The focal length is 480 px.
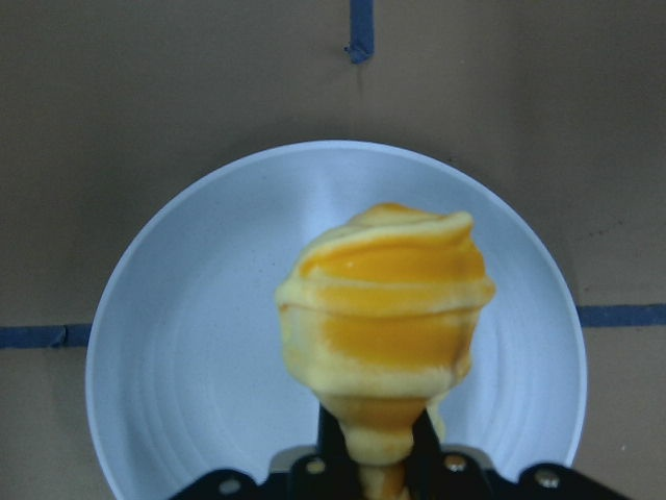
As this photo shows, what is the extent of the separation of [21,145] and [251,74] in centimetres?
10.4

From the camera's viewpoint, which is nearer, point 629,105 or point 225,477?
point 225,477

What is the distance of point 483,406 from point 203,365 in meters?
0.127

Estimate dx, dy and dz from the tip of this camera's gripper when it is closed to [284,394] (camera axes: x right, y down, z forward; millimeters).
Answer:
(-34, 7, 57)

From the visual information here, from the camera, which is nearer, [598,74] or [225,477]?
[225,477]

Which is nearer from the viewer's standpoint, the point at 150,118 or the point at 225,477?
the point at 225,477

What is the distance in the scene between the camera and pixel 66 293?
215 millimetres

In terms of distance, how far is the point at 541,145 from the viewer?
0.694ft

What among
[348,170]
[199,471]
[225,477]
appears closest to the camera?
[225,477]

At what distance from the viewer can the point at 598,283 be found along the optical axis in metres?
0.218

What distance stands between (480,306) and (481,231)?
0.260 ft

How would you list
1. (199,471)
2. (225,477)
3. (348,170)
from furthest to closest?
(199,471)
(348,170)
(225,477)

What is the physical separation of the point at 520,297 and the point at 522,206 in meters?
0.041

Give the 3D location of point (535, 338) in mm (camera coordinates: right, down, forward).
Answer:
(85, 37, 206)

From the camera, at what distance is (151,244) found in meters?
0.188

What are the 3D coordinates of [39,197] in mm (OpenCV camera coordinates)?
(-129, -23, 211)

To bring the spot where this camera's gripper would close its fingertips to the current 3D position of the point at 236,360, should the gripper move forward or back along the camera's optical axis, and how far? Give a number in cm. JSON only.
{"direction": "forward", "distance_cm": 5.5}

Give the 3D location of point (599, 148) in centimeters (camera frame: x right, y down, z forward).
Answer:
(11.6, -4.5, 21.2)

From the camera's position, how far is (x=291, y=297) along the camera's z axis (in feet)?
0.421

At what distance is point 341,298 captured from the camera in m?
0.120

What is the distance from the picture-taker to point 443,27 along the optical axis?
0.206 metres

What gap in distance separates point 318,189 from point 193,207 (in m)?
0.051

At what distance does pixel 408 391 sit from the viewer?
11.9 centimetres

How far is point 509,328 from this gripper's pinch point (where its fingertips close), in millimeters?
86

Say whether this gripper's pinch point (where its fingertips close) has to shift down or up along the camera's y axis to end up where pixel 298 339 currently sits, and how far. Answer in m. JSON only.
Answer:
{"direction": "up", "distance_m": 0.034}

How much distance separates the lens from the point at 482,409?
220mm

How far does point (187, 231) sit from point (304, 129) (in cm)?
6.6
